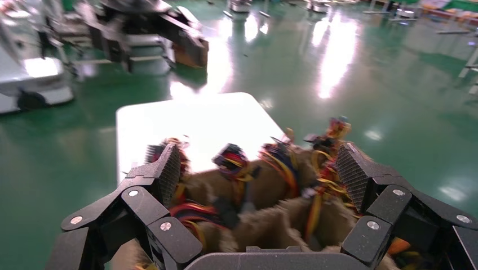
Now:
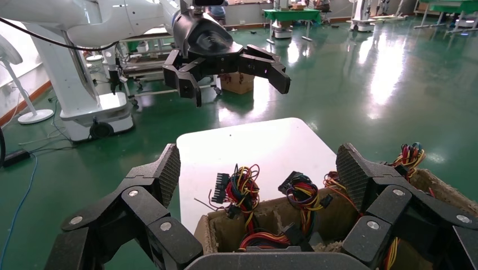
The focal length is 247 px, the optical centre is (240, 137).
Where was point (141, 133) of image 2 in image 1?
[82, 106]
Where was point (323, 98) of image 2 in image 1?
[277, 76]
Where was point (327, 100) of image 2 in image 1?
[280, 78]
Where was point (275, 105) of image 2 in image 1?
[232, 81]
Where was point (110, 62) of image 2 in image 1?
[37, 20]
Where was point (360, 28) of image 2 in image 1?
[316, 9]
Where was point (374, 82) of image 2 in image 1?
[324, 63]
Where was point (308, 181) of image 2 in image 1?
[238, 152]
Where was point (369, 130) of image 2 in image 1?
[317, 109]
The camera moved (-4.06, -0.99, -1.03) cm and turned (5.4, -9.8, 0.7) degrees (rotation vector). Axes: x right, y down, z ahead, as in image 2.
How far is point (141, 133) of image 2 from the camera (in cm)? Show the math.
In image 1: (82, 106)
Lens distortion: small
With the camera's turn undone = (82, 106) rotated by (-5.4, 9.8, -0.7) degrees = (137, 133)
Disparity in x = 137 - 141 = -4 px, too small to triangulate
Depth ~ 216.3 cm
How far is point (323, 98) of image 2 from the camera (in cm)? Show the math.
In image 1: (277, 76)
Lens distortion: small
With the camera's turn undone = (277, 76) rotated by (-5.4, 9.8, -0.7) degrees = (320, 98)
Disparity in x = 320 - 323 = -3 px, too small to triangulate
Depth ~ 278.8 cm
